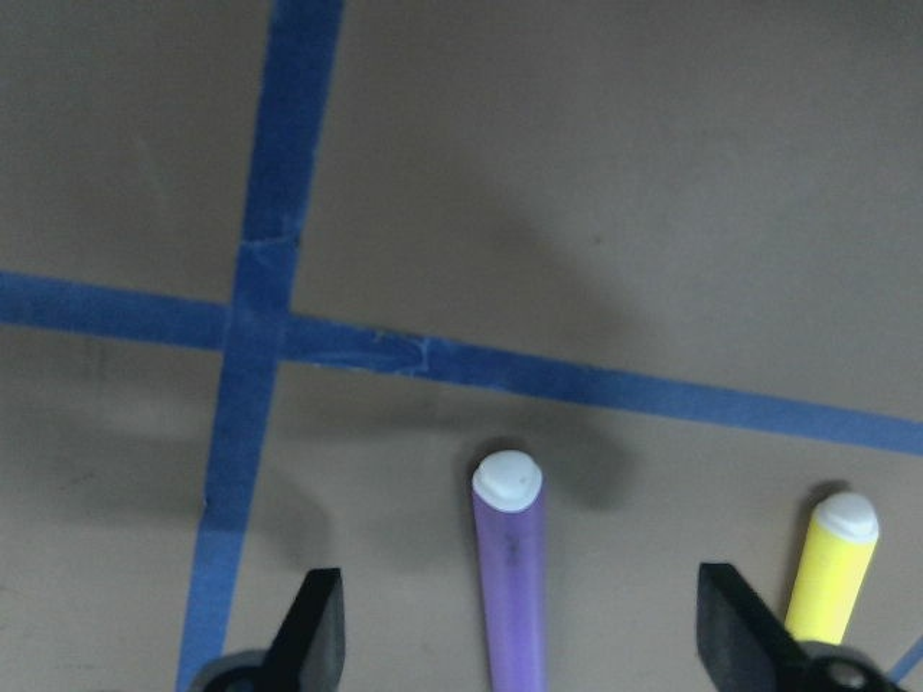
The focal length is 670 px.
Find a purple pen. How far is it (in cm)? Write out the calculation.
Pixel: (514, 577)
Edges: (479, 571), (544, 570)
Apparent size = sqrt((544 - 479)^2 + (571 - 570)^2) = 65 px
Real size ≈ 1.7 cm
Depth = focal length * real size / apparent size = 670 * 1.7 / 65 = 17.5 cm
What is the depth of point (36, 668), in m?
0.165
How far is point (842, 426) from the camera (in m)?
0.176
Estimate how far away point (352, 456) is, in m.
0.152
